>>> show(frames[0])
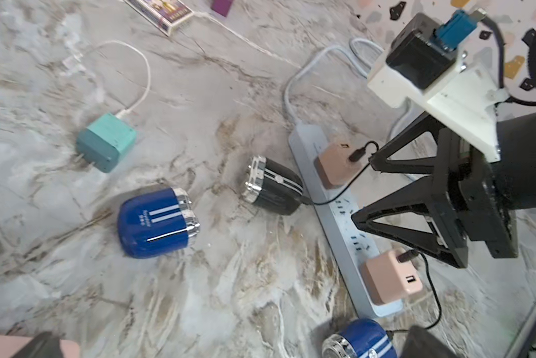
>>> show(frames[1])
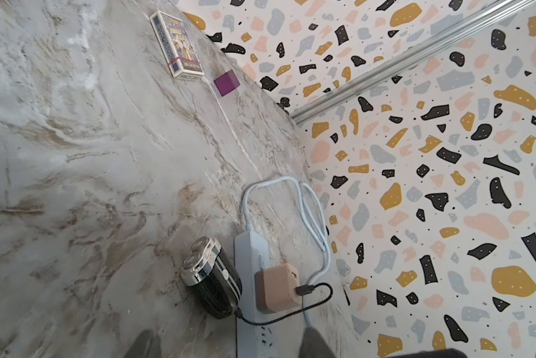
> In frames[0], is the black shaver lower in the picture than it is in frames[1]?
no
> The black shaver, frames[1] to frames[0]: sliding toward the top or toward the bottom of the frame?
toward the top
